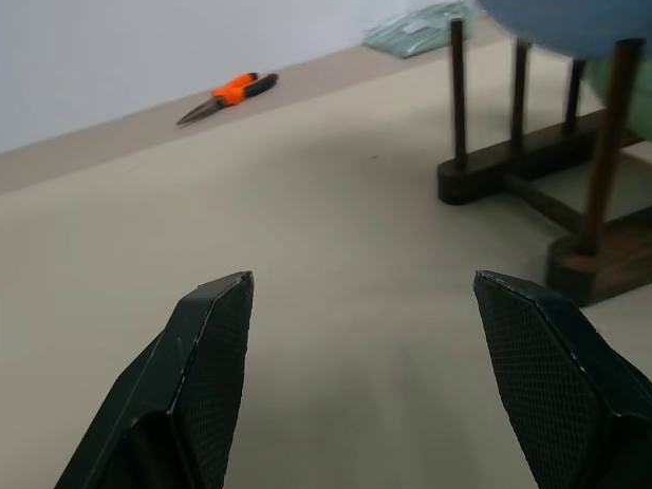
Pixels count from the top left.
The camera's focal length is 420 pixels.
depth reading for the surface at (519, 378) = 81 millimetres
lens-to-surface at (292, 68) distance = 600 millimetres
the surface at (550, 472) depth estimate = 70 millimetres
